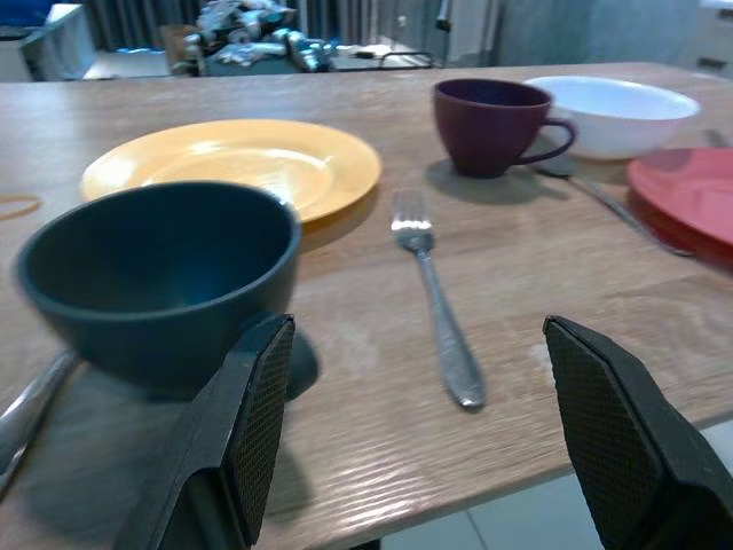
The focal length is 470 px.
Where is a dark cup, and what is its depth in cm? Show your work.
Position in the image: (489, 120)
Opposite edges: (438, 128), (574, 128)
Apparent size = 574 - 438 = 136 px
True size ~ 11.1 cm
Distance = focal length * true size / apparent size = 470 * 11.1 / 136 = 38.4 cm
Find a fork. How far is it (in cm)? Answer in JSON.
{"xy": [410, 224], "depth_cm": 33.0}
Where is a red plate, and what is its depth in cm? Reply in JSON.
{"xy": [683, 182], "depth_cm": 39.3}
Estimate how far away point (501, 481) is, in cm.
17.6
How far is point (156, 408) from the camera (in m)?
0.196
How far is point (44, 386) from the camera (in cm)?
19.8
